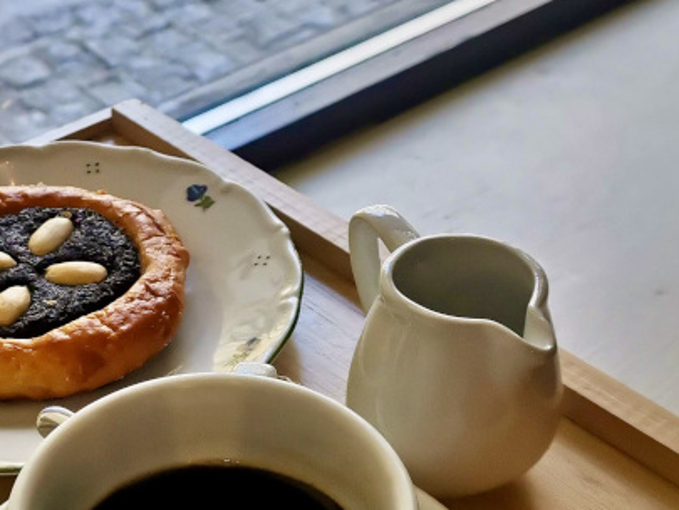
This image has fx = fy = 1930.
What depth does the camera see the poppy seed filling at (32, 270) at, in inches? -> About 25.5 inches
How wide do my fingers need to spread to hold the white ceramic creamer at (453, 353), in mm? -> About 62 millimetres
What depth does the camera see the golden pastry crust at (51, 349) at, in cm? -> About 60.6 centimetres
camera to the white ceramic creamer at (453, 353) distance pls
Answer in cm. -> About 54.1 centimetres
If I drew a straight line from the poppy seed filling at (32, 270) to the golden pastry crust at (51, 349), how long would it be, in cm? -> About 5.1 centimetres
